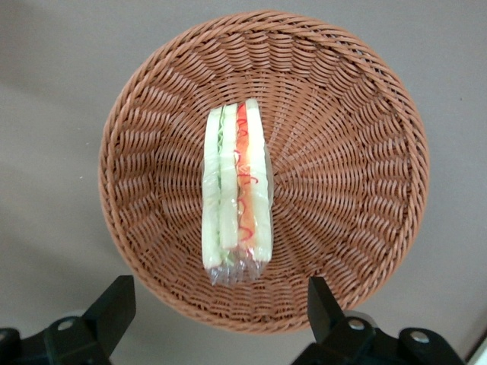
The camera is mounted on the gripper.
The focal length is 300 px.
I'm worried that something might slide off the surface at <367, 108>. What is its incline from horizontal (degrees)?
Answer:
67
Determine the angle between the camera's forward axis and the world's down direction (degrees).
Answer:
12
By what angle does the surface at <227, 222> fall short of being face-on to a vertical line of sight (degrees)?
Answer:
34
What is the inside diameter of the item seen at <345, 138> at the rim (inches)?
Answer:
10.7
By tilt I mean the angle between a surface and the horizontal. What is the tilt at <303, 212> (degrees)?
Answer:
5
